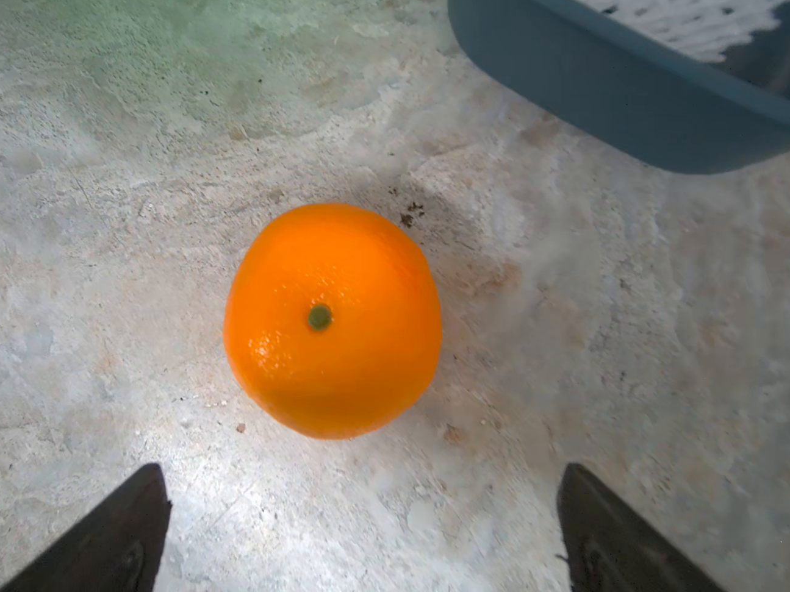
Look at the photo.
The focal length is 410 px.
Input: To centre the dark blue plastic tub @ (689, 115) in the photo, should the dark blue plastic tub @ (689, 115) be slid right or left, as seen from the camera?
Output: left
Input: Suppose the planner mirrors the frame horizontally. Which side, left or right, holds the dark blue plastic tub @ (689, 115)?
Output: left
